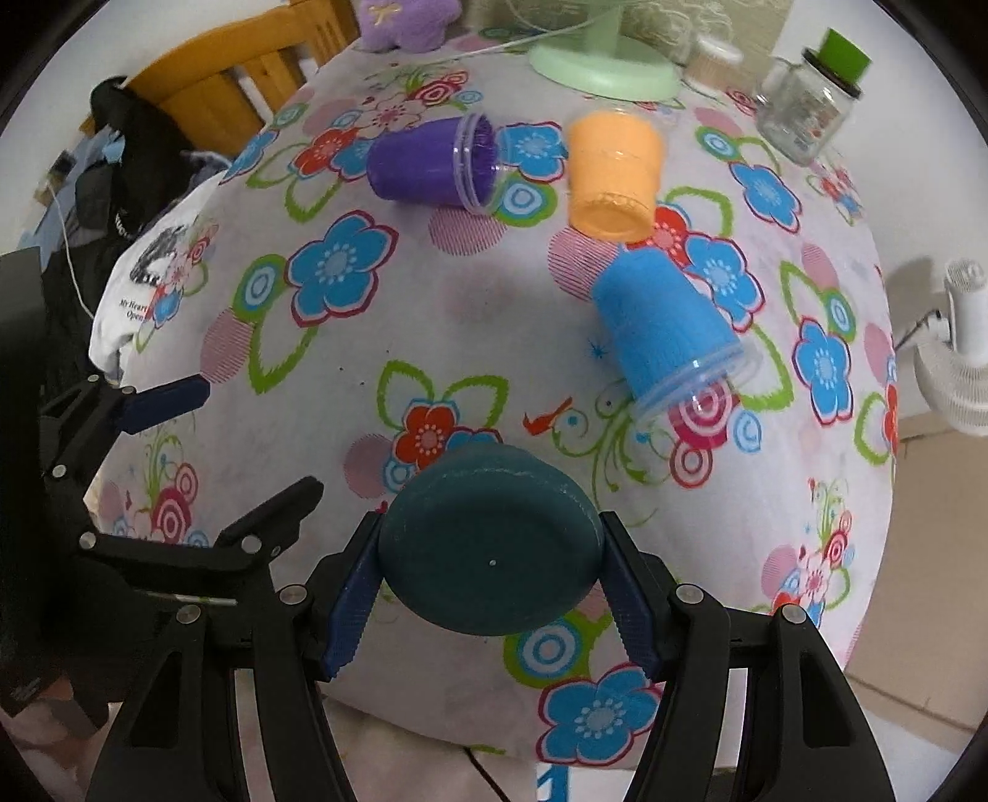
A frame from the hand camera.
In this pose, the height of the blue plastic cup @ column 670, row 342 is 7 cm.
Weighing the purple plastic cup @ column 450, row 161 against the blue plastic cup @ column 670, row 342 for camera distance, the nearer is the blue plastic cup.
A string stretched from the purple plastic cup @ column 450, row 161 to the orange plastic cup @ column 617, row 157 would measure 10 cm.
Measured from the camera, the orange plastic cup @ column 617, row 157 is 18 cm away.
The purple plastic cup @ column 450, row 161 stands 7 cm high.
